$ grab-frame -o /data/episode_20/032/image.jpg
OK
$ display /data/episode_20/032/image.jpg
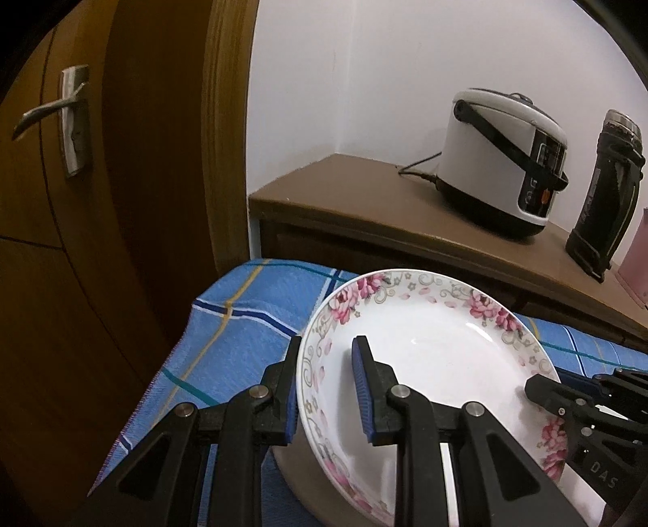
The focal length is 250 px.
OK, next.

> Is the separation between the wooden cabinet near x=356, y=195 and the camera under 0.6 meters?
yes
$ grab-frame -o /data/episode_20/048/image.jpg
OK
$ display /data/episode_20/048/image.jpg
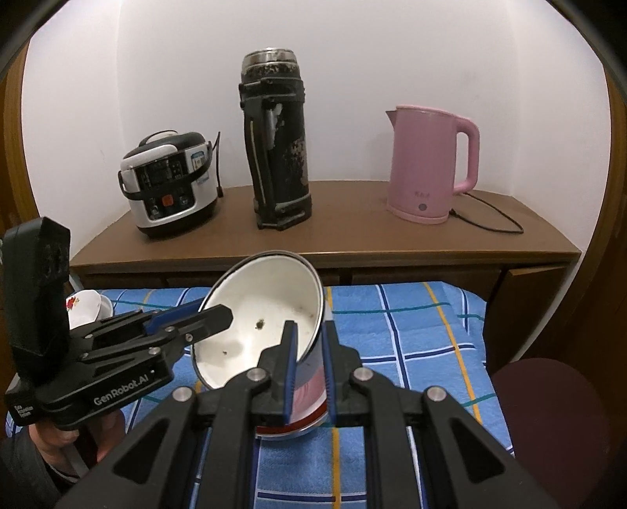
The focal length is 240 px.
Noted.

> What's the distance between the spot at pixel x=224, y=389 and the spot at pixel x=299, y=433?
0.122 meters
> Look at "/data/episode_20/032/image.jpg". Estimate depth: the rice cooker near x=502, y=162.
0.232 meters
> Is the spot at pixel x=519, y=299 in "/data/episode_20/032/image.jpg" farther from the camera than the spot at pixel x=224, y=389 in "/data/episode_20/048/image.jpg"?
yes
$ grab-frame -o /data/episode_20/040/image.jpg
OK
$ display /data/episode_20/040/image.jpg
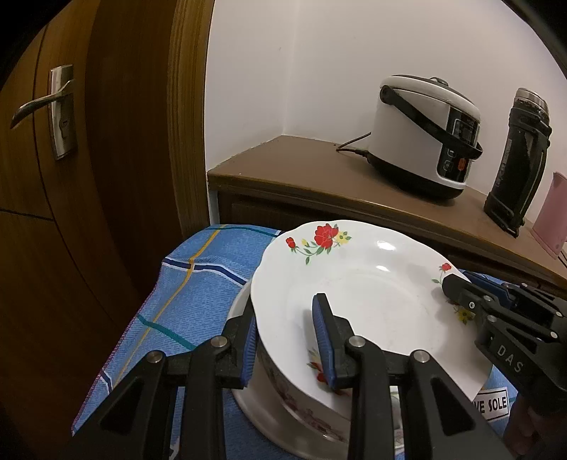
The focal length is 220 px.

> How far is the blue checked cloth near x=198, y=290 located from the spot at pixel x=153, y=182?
0.154 meters
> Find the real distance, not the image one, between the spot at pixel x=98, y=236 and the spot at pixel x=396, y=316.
0.462 meters
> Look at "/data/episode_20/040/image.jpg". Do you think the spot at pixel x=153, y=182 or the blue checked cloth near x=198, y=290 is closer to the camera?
the blue checked cloth near x=198, y=290
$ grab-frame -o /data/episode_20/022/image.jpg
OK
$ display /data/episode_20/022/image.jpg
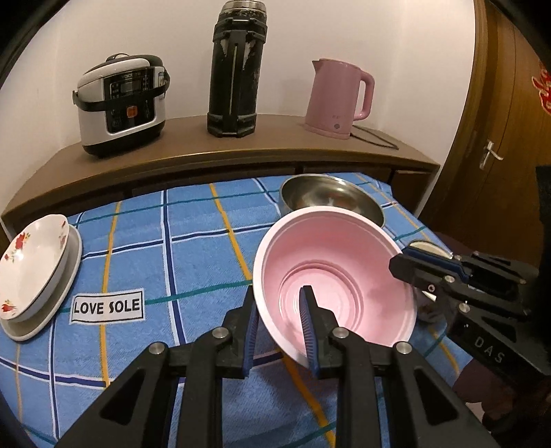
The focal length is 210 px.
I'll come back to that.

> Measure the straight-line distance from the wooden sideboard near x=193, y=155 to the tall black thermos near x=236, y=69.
0.190 meters
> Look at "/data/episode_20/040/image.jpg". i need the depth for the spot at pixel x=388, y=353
0.075 meters
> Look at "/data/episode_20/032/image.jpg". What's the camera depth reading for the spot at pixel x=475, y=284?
0.264 meters
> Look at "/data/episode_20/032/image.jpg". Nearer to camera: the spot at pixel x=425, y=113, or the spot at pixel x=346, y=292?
the spot at pixel x=346, y=292
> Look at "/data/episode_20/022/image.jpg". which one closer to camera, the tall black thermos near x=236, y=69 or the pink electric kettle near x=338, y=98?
the tall black thermos
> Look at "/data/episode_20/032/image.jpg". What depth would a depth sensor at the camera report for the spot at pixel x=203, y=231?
0.228 meters
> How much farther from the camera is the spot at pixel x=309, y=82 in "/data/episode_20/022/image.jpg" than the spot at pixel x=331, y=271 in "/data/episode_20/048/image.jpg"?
0.268 meters
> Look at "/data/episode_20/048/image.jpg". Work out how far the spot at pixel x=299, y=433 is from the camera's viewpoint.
0.152 meters
